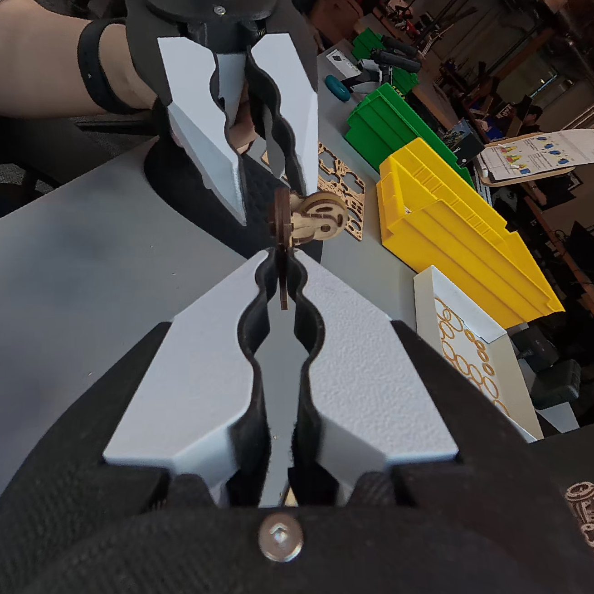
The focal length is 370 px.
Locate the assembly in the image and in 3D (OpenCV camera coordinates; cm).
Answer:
[306, 219], at (0.4, -3.2, 14.7)

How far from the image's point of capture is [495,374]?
1.727ft

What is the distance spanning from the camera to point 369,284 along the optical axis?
0.438 m

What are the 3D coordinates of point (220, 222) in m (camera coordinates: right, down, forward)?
(-0.064, -0.064, 0.301)

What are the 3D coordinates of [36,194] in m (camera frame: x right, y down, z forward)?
(-0.390, -0.157, 0.530)

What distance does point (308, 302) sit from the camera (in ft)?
0.337

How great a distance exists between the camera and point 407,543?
0.051 m

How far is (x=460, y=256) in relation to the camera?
51.2 cm

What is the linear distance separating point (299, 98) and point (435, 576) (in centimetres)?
18.6

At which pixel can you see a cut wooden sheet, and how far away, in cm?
[342,177], 56.5 cm

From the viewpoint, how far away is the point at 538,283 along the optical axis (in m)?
0.608

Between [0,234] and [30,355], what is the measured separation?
74 millimetres

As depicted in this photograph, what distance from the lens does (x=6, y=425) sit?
6.18 inches

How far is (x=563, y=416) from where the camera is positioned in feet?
2.029
